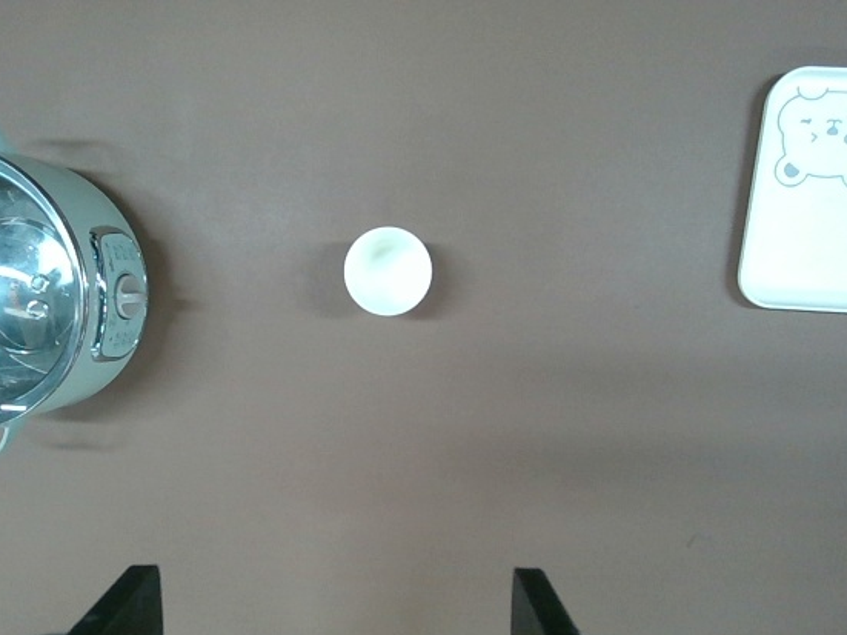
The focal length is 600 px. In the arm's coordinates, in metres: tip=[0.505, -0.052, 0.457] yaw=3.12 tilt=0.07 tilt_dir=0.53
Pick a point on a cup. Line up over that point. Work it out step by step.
Cup: at (388, 271)
Going straight down, the gripper lands at: (390, 380)
Gap right in the picture ≈ 0.003 m
Gap up in the picture ≈ 0.108 m
Picture right, in the arm's axes = (cos(yaw), sin(yaw)) = (cos(3.12), sin(3.12)) = (-1.000, 0.022)
Picture up, in the arm's axes = (-sin(yaw), cos(yaw)) = (-0.022, -1.000)
Move = gap right × picture right + gap up × picture up = 0.003 × (-1.000, 0.022) + 0.108 × (-0.022, -1.000) = (-0.005, -0.108) m
New position = tip + move = (0.505, -0.052) + (-0.005, -0.108) = (0.500, -0.160) m
Distance to move = √((-0.005)² + (-0.108)²) = 0.108 m
Lined up to begin with (within 0.02 m)? 0.108 ≥ 0.02, so no
